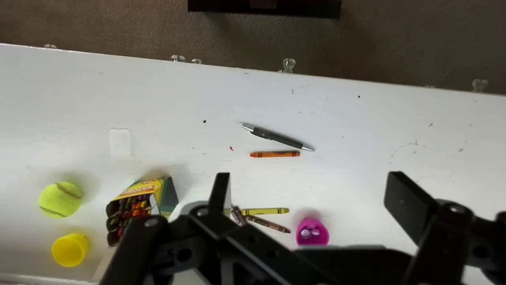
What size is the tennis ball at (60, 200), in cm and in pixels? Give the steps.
Real size ≈ 6.3 cm
Opposite edges: (60, 181), (60, 217)
Size in the image = 217 − 181 = 36 px
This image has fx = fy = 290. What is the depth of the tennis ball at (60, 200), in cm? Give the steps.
Distance = focal length × real size ÷ size in the image = 290 × 6.3 ÷ 36 = 50.8 cm
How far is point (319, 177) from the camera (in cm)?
54.4
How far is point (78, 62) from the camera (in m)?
0.501
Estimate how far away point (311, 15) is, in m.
1.282
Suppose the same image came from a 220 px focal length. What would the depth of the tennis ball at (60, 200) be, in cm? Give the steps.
Distance = focal length × real size ÷ size in the image = 220 × 6.3 ÷ 36 = 38.5 cm
